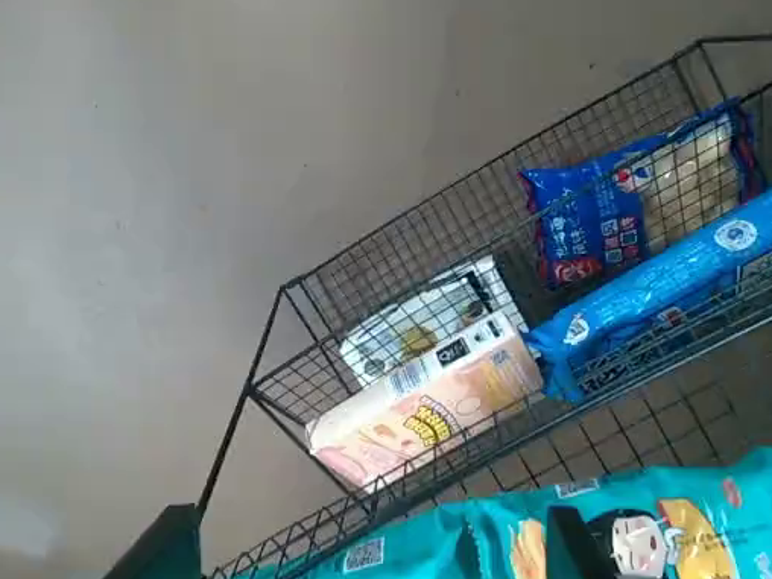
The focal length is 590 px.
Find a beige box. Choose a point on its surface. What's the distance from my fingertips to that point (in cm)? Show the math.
Where the fingertips would meet: at (377, 511), depth ≈ 15.6 cm
Beige box: at (479, 371), depth ≈ 37.6 cm
Ahead = object depth - fingertip depth = 37.6 - 15.6 = 22.0 cm
Right of the fingertips ≈ 5.3 cm
Down from the fingertips ≈ -1.2 cm
Distance = sqrt(ahead^2 + right^2 + down^2) = sqrt(22.0^2 + 5.3^2 + (-1.2)^2) = 22.7 cm
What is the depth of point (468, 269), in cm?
53.6
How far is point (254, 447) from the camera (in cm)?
61.0
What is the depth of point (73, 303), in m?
0.598
